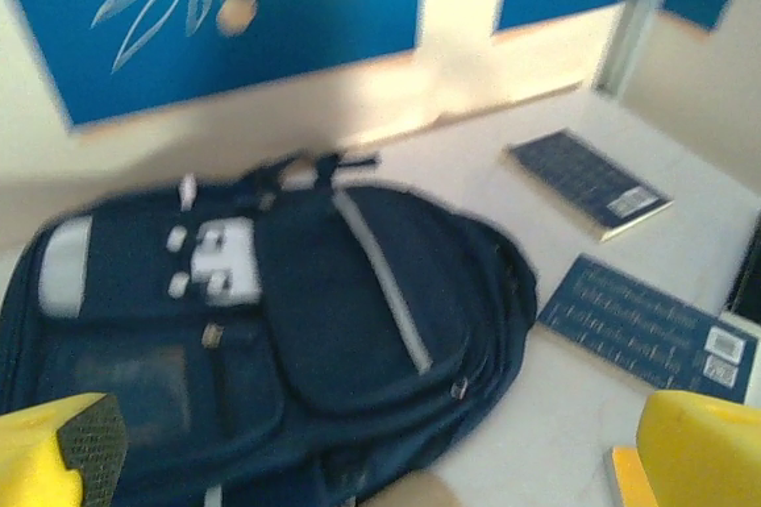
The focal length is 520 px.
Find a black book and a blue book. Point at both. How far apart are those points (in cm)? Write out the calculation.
Black book: pixel (760, 295), depth ≈ 53.4 cm
Blue book: pixel (602, 192), depth ≈ 65.4 cm
Gap across the image ≈ 16.1 cm
Depth gap = 65.4 − 53.4 = 12.0 cm
Total distance = √(gap across the image² + depth gap²) = √(16.1² + 12.0²) = 20.1 cm
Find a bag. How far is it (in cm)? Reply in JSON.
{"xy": [295, 345], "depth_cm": 41.8}
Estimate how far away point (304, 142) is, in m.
0.682
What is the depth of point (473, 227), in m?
0.523
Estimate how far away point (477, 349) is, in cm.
44.0
